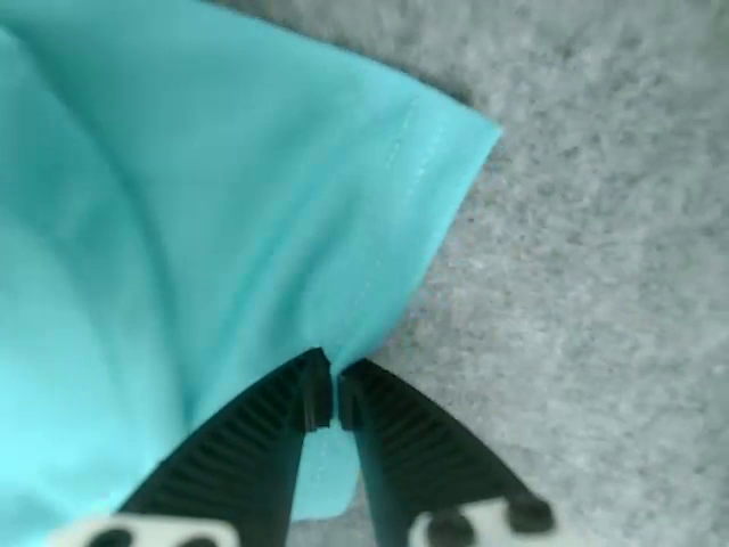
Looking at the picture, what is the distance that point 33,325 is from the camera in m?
0.123

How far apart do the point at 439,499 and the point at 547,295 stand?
0.211 ft

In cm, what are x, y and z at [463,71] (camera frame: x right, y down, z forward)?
(2.1, -4.3, 10.9)

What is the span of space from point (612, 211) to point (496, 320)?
0.123ft

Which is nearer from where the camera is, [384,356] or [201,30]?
[201,30]

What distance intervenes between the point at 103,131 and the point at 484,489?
10.2 cm

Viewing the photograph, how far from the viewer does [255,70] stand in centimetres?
10.4

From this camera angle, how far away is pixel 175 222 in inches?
4.60

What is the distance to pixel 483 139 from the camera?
0.111m

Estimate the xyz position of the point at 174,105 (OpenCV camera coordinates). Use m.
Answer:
(-0.039, -0.035, 0.107)

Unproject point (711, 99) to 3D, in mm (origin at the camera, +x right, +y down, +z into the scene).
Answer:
(75, -38, 110)

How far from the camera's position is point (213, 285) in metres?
0.123

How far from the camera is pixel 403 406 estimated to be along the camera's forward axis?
0.351ft

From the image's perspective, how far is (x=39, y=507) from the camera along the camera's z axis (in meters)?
0.145

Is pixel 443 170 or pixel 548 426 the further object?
pixel 548 426

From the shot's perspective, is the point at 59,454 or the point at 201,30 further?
the point at 59,454

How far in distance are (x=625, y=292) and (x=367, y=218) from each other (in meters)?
0.067

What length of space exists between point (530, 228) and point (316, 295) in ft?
0.175

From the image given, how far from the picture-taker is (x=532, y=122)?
0.113m

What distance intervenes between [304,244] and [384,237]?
0.72 inches

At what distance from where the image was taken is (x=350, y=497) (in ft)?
0.472
